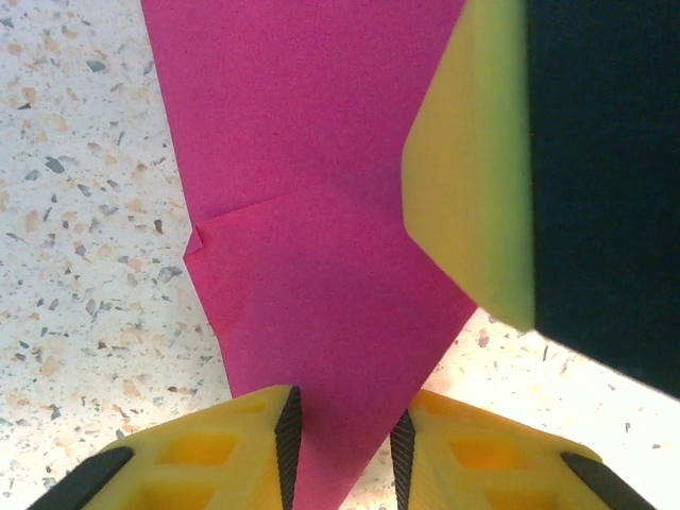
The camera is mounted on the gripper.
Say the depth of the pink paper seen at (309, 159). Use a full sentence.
Along the camera's viewing axis, the pink paper seen at (309, 159) is 10.0 cm out.

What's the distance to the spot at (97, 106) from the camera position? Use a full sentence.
The spot at (97, 106) has a depth from the camera of 10.1 cm.

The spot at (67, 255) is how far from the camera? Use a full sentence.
The depth of the spot at (67, 255) is 10.1 cm.

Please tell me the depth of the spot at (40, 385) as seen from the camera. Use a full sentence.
The spot at (40, 385) sits 10.2 cm from the camera.

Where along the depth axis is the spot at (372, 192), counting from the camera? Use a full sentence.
The spot at (372, 192) appears at a camera distance of 9.7 cm.

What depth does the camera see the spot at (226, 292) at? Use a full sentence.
Relative to the camera, the spot at (226, 292) sits at a depth of 10.0 cm.

